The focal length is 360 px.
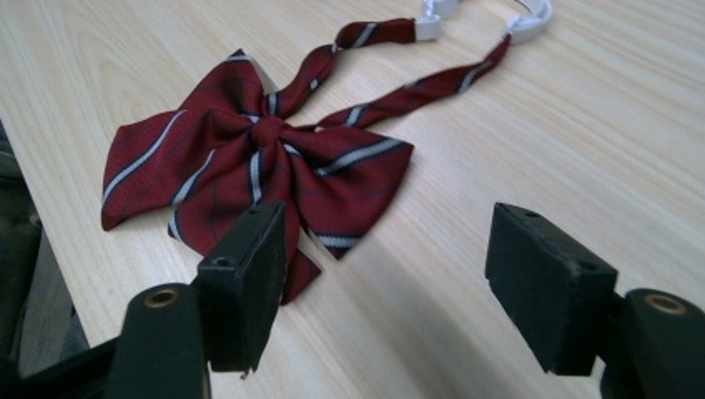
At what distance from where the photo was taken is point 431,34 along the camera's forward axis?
0.189 meters

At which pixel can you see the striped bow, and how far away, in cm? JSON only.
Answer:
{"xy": [258, 167], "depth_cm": 16.5}

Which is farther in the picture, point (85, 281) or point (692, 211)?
point (85, 281)

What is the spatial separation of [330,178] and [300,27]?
109 mm

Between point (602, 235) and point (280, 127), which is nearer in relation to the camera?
point (602, 235)

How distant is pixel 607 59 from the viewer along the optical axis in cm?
16.9

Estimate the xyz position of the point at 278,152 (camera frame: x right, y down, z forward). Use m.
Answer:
(-0.033, -0.021, 0.162)

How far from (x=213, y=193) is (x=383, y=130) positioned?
84mm

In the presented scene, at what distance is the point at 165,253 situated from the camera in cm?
16.7

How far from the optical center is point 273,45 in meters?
0.211

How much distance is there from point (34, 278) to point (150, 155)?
0.166 meters

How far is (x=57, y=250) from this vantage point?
0.178m

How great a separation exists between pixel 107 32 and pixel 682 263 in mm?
338

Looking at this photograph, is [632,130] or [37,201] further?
[37,201]

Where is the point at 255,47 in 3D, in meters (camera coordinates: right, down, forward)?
(-0.057, -0.090, 0.213)

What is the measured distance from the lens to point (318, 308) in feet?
0.473

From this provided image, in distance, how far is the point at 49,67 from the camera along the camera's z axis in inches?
9.46

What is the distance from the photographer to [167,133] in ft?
0.600
